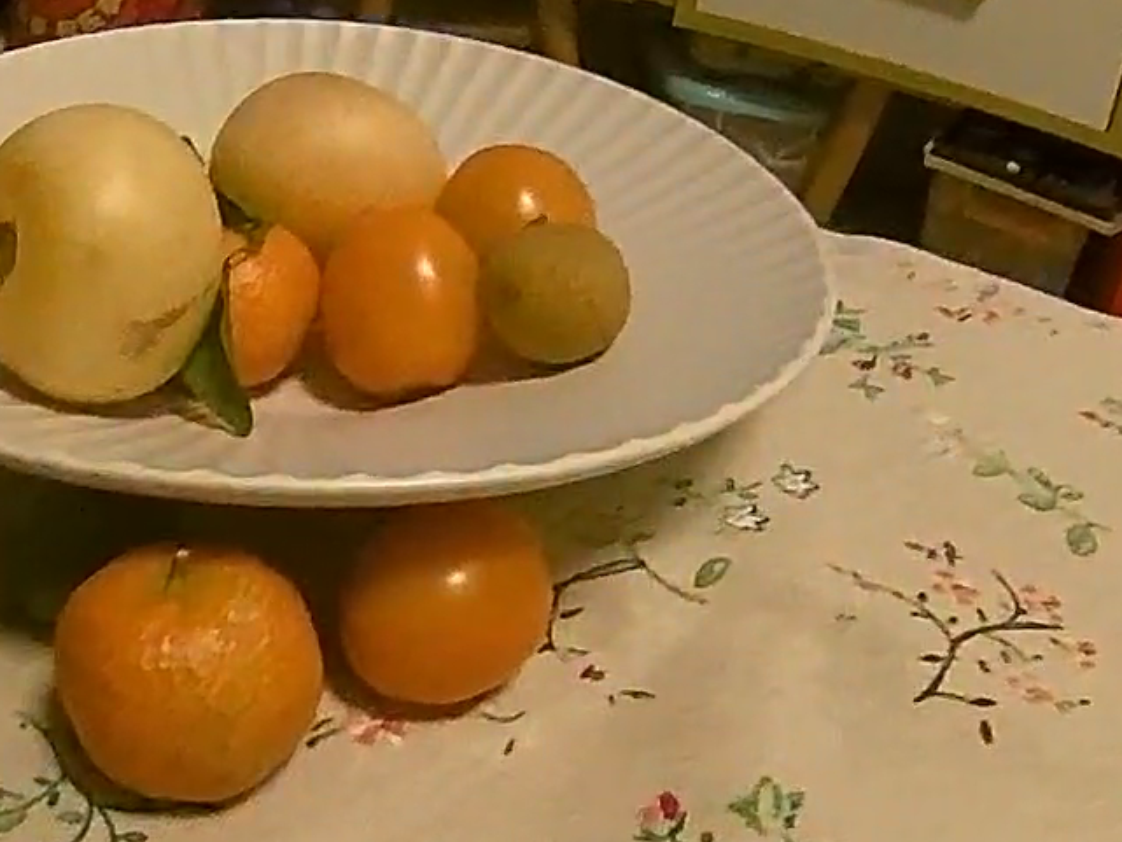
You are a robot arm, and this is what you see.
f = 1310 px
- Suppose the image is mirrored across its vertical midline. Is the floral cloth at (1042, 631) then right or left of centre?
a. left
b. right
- a
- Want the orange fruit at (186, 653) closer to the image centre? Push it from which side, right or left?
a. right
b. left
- b
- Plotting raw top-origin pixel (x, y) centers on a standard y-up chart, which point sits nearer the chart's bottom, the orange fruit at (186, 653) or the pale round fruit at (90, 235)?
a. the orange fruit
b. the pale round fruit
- b
